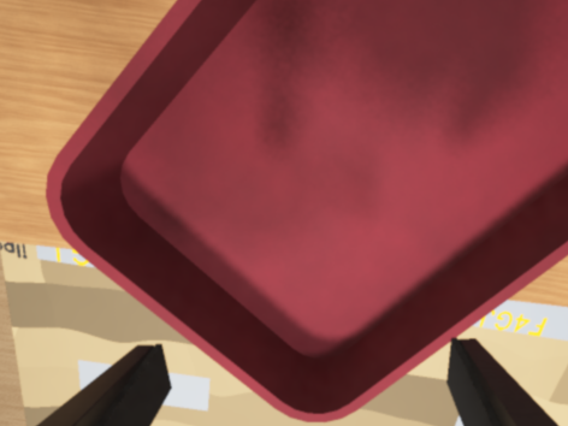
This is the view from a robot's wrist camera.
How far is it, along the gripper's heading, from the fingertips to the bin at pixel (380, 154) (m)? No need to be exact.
0.13
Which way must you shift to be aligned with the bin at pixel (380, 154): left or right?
right
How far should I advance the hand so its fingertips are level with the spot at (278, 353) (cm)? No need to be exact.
11
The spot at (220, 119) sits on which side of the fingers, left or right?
left
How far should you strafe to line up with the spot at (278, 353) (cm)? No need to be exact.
left by 3
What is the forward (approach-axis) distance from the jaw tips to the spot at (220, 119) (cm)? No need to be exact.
13
